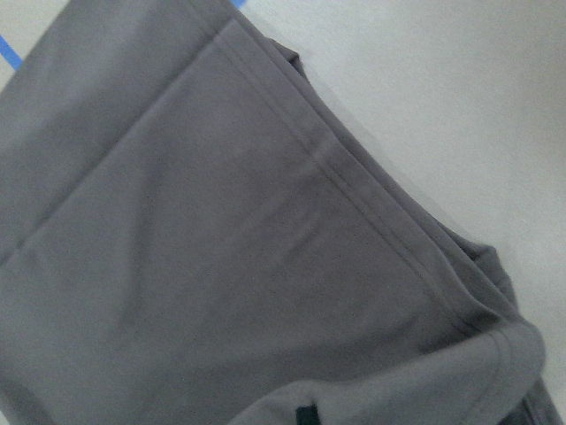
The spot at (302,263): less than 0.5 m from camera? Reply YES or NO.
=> YES
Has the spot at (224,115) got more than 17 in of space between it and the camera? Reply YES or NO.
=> NO
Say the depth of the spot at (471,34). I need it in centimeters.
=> 23.8
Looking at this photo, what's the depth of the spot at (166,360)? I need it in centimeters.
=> 28.5
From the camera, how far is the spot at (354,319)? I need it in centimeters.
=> 25.7
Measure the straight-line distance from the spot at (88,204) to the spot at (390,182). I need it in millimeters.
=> 210
